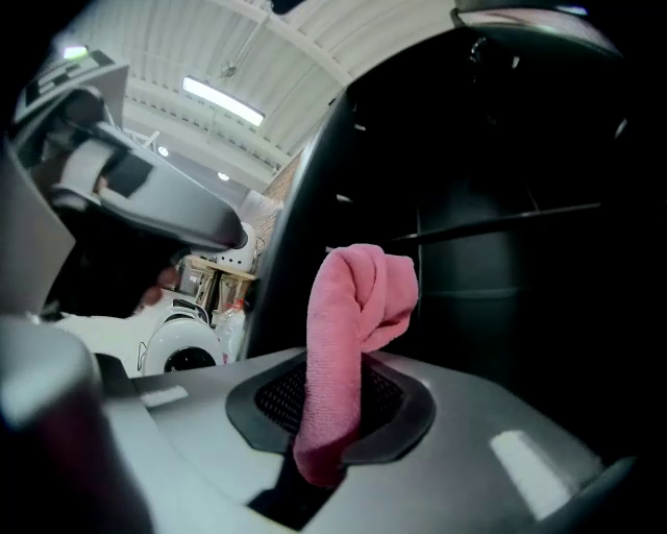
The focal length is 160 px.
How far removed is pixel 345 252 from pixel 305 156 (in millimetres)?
138

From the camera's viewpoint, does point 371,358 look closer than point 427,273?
Yes

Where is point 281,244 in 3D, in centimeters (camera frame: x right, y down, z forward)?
(-4.3, -1.9, 12.4)

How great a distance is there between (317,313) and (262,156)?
3.201 m

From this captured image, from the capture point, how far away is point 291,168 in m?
1.734

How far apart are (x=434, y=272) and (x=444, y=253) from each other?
1.91 inches

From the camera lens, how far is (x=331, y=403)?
6.7 cm

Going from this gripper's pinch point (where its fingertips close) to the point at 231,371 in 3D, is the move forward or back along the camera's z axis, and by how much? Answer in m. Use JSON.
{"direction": "back", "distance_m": 0.051}

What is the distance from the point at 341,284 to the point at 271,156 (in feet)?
10.104

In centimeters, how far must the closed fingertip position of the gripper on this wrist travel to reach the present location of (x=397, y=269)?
7.4

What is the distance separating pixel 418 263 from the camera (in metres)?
0.338

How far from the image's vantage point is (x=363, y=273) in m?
0.097

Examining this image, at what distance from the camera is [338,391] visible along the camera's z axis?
6.9 cm

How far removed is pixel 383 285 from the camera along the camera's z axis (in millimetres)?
99

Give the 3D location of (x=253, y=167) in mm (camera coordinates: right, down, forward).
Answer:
(-1423, -1766, 2301)

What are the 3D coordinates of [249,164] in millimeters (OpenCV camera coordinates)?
(-1486, -1809, 2248)

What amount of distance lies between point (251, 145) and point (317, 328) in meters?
3.175

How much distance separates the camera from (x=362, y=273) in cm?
9.7

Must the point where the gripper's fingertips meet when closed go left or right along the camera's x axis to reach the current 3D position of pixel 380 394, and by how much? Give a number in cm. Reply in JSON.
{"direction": "right", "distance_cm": 3.2}

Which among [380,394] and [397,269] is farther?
[397,269]

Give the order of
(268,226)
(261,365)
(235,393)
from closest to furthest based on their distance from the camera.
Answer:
(235,393)
(261,365)
(268,226)

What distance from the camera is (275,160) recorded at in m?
2.314

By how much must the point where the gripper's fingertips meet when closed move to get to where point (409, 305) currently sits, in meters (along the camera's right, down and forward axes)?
(0.061, -0.026, 0.001)

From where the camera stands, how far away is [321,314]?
0.085 meters

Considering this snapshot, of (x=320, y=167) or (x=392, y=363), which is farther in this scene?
(x=320, y=167)

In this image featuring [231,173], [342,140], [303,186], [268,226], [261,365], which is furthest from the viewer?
[231,173]

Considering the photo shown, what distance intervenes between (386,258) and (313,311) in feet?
0.201
